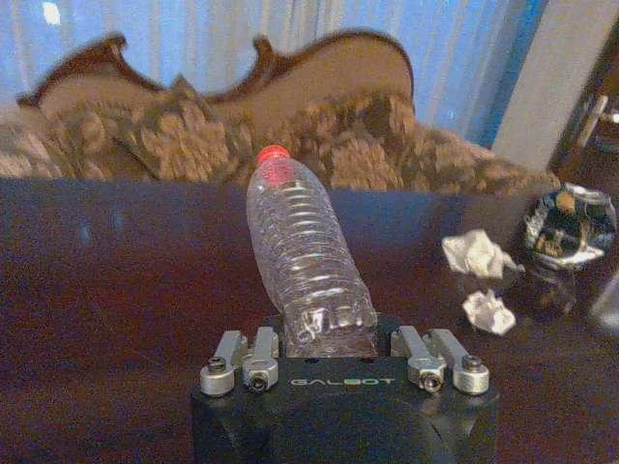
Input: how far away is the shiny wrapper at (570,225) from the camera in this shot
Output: approximately 0.485 m
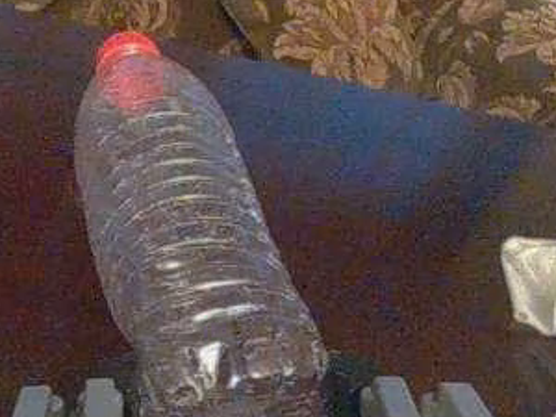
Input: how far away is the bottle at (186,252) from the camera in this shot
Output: approximately 0.205 m
